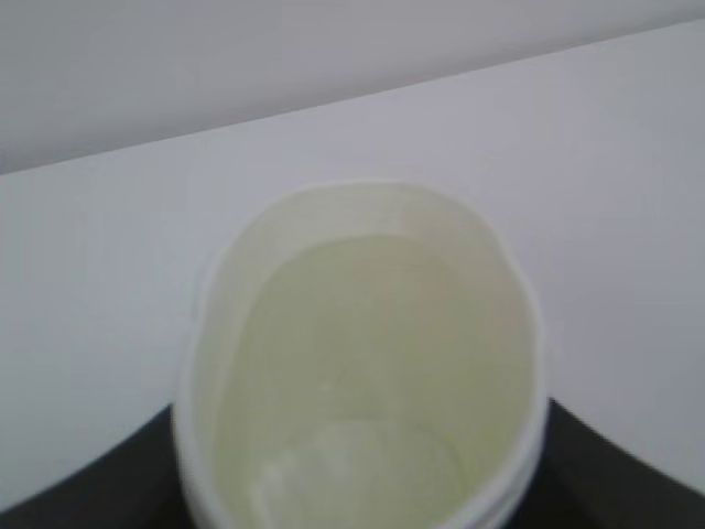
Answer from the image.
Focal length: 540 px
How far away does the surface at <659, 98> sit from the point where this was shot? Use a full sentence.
The camera is separated from the surface at <659, 98> by 0.36 m.

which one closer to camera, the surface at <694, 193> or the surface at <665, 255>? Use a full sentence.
Looking at the surface at <694, 193> and the surface at <665, 255>, what sits nearer the lens is the surface at <665, 255>.

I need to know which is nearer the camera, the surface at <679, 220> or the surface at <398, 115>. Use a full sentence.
Between the surface at <679, 220> and the surface at <398, 115>, the one that comes first in depth is the surface at <679, 220>.

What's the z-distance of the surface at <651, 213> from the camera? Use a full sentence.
The depth of the surface at <651, 213> is 0.24 m.

